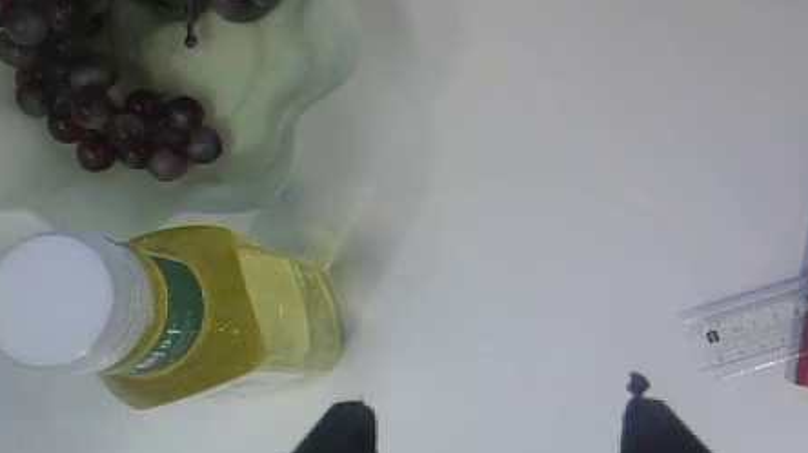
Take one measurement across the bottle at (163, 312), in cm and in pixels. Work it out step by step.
Physical span ≈ 6.0 cm
Opposite edges: (160, 231), (168, 400)
Span in pixels = √((168 − 160)² + (400 − 231)²) = 169 px
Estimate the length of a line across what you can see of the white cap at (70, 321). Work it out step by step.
Physical span ≈ 3.8 cm
Opposite edges: (70, 233), (70, 372)
Span in pixels = 372 − 233 = 139 px
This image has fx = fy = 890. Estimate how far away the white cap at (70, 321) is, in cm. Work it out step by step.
Distance from the camera = focal length × physical span ÷ span in pixels = 890 × 3.8 ÷ 139 = 24.3 cm
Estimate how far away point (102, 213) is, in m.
0.434
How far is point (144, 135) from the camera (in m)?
0.442
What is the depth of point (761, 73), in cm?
44.8
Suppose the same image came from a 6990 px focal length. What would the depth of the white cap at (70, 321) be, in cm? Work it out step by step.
Distance from the camera = focal length × physical span ÷ span in pixels = 6990 × 3.8 ÷ 139 = 191.1 cm
